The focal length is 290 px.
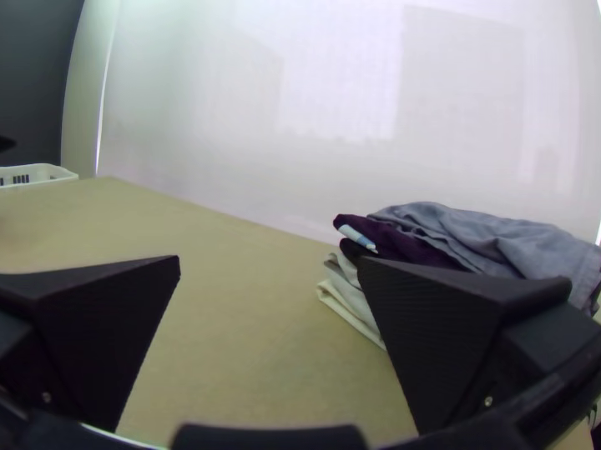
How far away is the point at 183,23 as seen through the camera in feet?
2.44

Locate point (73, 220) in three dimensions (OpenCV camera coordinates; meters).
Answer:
(-0.449, 0.005, 0.441)

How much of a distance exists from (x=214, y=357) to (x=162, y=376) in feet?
0.18

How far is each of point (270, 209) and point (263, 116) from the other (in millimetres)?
254

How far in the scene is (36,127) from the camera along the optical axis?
1033 millimetres

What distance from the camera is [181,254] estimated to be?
43.4 centimetres

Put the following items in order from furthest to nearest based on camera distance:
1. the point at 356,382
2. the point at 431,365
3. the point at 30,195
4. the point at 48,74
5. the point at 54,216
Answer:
the point at 48,74, the point at 30,195, the point at 54,216, the point at 356,382, the point at 431,365

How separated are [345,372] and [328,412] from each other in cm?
5.6

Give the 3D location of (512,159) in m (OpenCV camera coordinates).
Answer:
(0.501, -0.131, 0.521)

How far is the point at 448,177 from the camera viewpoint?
23.30 inches

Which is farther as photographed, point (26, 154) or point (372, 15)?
point (26, 154)

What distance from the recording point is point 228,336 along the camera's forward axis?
28.1 centimetres

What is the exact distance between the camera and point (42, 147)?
1120 mm

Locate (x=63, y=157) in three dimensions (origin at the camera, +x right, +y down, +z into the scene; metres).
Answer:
(-1.405, -0.361, 1.245)

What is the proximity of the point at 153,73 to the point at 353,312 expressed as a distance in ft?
3.32

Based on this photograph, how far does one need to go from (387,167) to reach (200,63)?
25.29 inches

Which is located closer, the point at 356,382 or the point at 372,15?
the point at 356,382

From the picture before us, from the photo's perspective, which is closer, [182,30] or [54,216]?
[54,216]

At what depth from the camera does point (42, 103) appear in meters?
1.02

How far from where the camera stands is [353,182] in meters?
0.68

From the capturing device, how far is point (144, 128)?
0.90 meters

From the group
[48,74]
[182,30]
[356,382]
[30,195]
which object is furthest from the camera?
[48,74]

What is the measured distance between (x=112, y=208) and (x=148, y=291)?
607 mm
